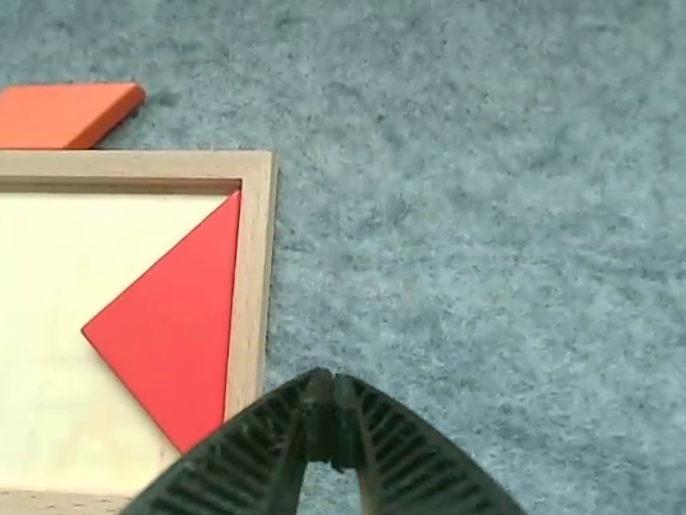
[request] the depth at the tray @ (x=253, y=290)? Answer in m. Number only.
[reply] 0.187
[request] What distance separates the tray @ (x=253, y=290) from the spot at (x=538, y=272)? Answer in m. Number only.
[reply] 0.092
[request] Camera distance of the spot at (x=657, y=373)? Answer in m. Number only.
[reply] 0.173
